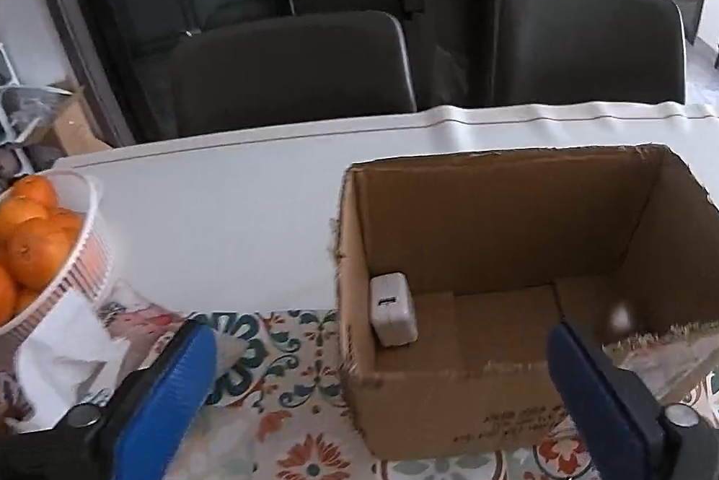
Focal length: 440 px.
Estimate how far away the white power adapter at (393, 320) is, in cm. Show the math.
Physical size ≈ 5.7 cm
Edges: (384, 275), (398, 346)
Size in pixels = √((398 - 384)² + (346 - 275)²) = 72 px
Distance = focal length · physical size / size in pixels = 440 · 5.7 / 72 = 34.8 cm
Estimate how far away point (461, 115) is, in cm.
58.1
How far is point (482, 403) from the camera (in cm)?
19.5
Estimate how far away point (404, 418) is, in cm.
20.7
